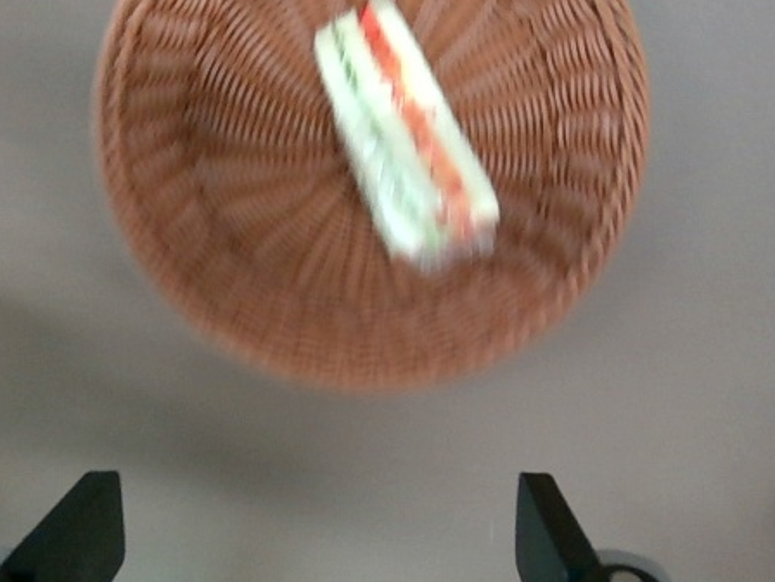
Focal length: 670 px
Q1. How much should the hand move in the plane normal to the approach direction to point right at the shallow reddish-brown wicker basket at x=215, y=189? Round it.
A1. Go 8 cm left and 6 cm up.

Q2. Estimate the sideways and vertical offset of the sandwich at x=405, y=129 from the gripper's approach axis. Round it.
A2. Go 3 cm right and 9 cm up.

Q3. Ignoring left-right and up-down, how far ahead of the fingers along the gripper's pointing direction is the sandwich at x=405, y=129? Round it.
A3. 17 cm ahead.

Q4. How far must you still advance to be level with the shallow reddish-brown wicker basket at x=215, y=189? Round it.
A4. 26 cm more.

